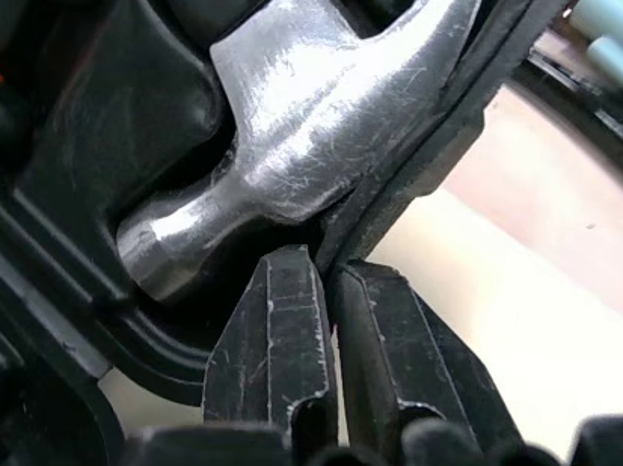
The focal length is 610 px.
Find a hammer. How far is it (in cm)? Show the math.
Pixel: (323, 98)
Endpoints: (255, 13), (381, 153)
Apparent span = √((381 - 255)² + (153 - 13)²) = 188 px
Real span ≈ 3.4 cm
Distance = focal length · real span / apparent span = 610 · 3.4 / 188 = 11.0 cm
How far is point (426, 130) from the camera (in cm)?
10.0
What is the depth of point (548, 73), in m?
0.361
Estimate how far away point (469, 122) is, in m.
0.104
